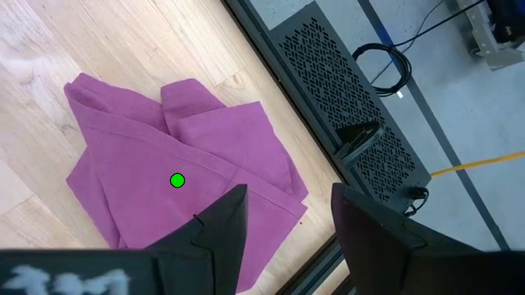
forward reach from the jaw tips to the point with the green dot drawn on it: 12 centimetres
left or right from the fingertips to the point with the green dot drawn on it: Left
